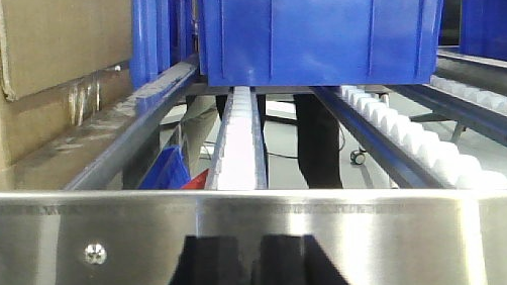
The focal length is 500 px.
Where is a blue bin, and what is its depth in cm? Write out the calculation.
Position in the image: (320, 14)
Endpoints: (198, 21), (440, 17)
Apparent size = √((440 − 198)² + (21 − 17)²) = 242 px
Physical size ≈ 34.2 cm
Depth = focal length × physical size / apparent size = 500 × 34.2 / 242 = 70.7 cm
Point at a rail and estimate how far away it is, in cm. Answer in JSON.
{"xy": [406, 262], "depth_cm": 21.2}
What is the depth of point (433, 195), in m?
0.221
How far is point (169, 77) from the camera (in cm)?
70.3
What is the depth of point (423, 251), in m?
0.214
